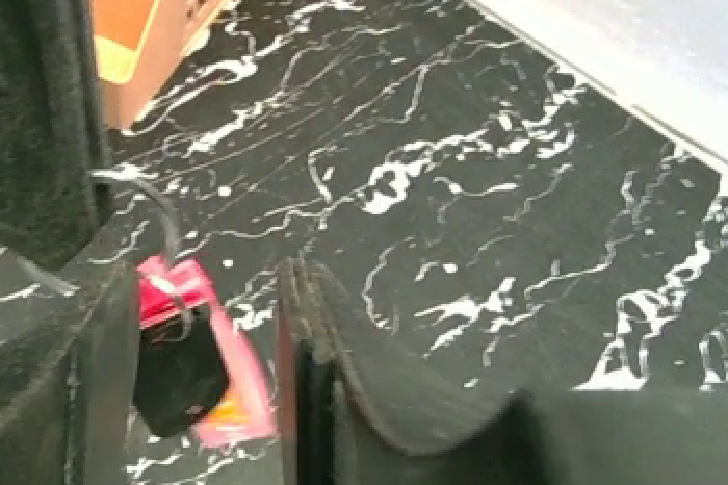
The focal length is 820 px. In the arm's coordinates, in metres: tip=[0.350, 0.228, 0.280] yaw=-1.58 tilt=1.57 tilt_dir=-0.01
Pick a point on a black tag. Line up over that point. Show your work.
Black tag: at (182, 381)
Going straight down, the gripper lands at: (204, 298)
Error right in the image: about -0.003 m
Error up in the image: about -0.011 m
Image right, in the arm's axes = (cos(yaw), sin(yaw)) = (cos(-1.58), sin(-1.58)) = (-0.009, -1.000)
Image up, in the arm's axes = (-sin(yaw), cos(yaw)) = (1.000, -0.009)
Move = error right * image right + error up * image up = -0.003 * (-0.009, -1.000) + (-0.011) * (1.000, -0.009) = (-0.011, 0.003) m
Goal = tip + move = (0.350, 0.228) + (-0.011, 0.003) = (0.339, 0.231) m
Length of the move = sqrt((-0.011)^2 + 0.003^2) = 0.011 m
Lined up to begin with (within 0.02 m)? 0.011 < 0.02, so yes
